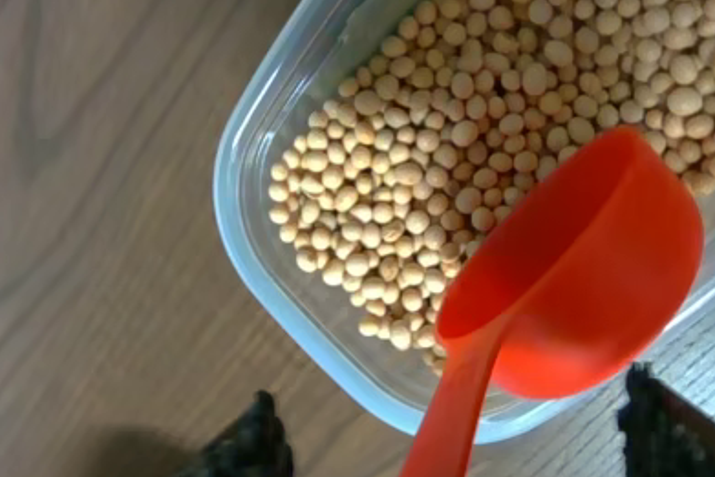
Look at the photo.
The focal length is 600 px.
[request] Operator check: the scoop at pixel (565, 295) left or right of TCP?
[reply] right
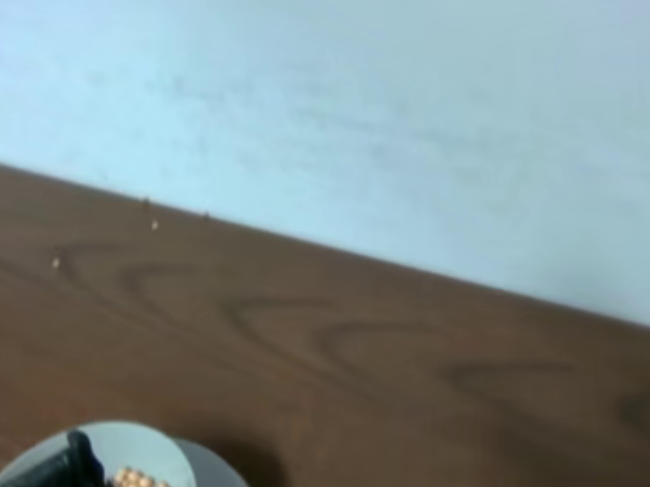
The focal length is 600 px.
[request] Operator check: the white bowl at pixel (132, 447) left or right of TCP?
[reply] left
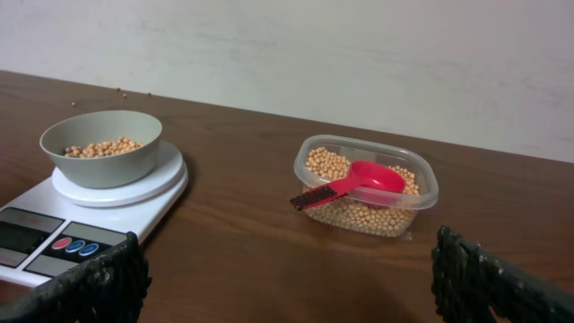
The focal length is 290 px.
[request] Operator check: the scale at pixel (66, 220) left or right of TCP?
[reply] left
